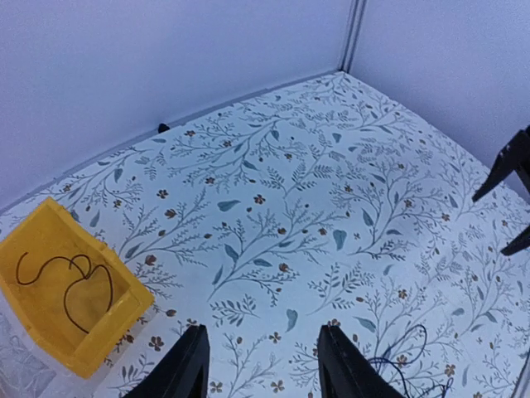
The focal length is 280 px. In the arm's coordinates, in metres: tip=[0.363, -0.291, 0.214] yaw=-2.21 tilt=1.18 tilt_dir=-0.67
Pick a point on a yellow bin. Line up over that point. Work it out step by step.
Yellow bin: pixel (74, 290)
Spot straight below the gripper: (246, 381)
Error right in the picture ≈ -0.215 m
Error up in the picture ≈ 0.077 m
Picture right, in the arm's axes = (cos(yaw), sin(yaw)) = (cos(-2.21), sin(-2.21)) = (-0.597, -0.803)
Picture up, in the arm's axes = (-sin(yaw), cos(yaw)) = (0.803, -0.597)
Move = error right × picture right + error up × picture up = -0.215 × (-0.597, -0.803) + 0.077 × (0.803, -0.597) = (0.190, 0.127) m
Target = tip + move = (0.363, -0.291) + (0.190, 0.127) = (0.553, -0.164) m
Distance to move = √(0.190² + 0.127²) = 0.229 m
Already lined up (within 0.02 m)? 0.229 ≥ 0.02, so no
